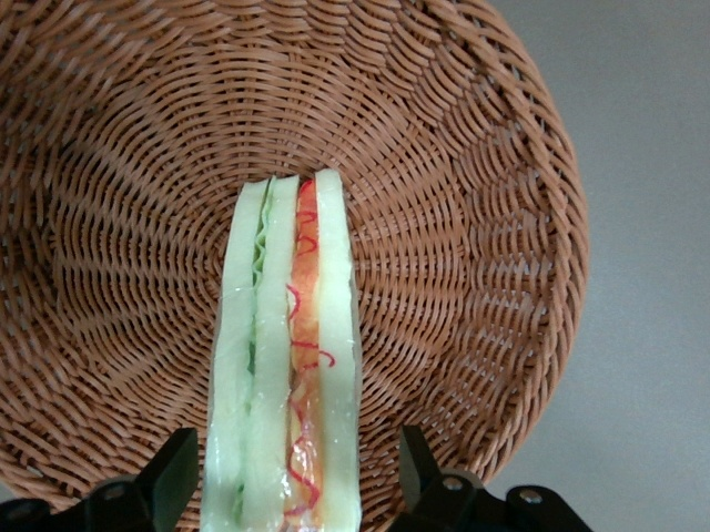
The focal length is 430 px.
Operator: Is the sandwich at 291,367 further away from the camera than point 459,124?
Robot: nope
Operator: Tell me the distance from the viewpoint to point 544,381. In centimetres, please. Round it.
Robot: The camera is 19 centimetres from point 544,381.
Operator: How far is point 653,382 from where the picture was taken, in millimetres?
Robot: About 264 millimetres from the camera.
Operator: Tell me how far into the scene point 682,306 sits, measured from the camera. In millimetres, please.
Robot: 255 millimetres.
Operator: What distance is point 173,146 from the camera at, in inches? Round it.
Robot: Maybe 8 inches.
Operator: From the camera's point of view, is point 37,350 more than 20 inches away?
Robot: nope
